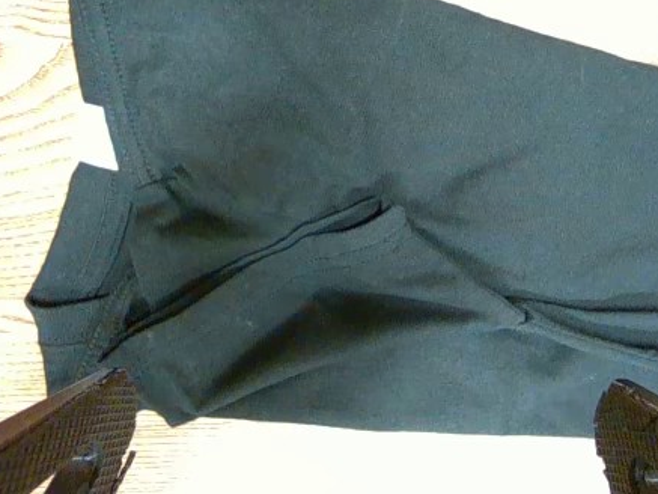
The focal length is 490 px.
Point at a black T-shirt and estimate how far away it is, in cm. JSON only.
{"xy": [443, 217], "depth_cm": 24.5}
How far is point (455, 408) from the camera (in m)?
0.26
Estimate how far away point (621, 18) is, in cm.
23.5
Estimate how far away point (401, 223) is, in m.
0.24
